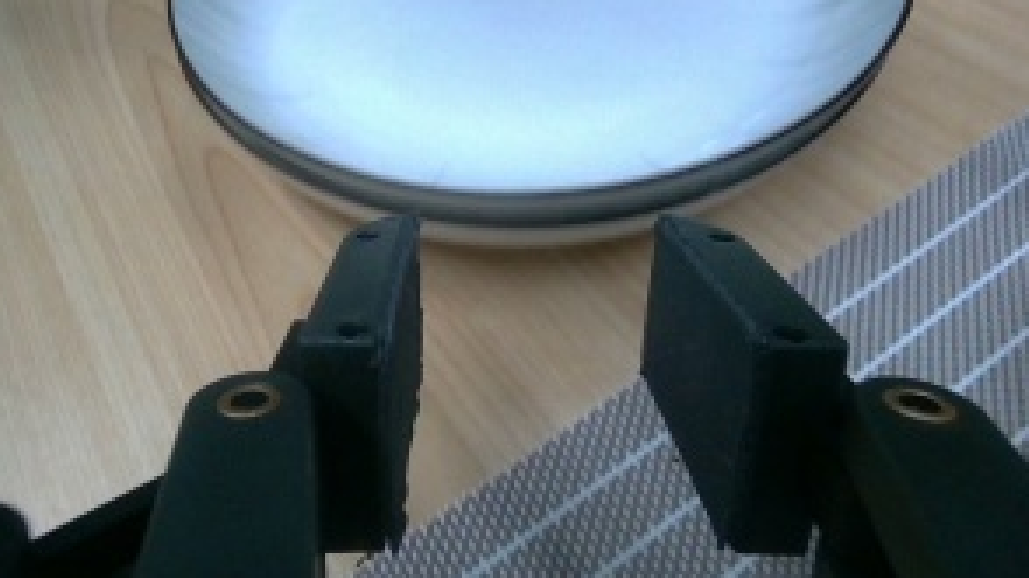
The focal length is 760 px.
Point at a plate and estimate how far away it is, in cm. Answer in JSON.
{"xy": [526, 26], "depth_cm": 21.5}
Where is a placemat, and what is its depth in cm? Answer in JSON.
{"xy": [988, 292], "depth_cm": 16.2}
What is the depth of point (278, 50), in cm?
20.5
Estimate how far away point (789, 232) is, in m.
0.175
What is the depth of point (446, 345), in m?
0.164
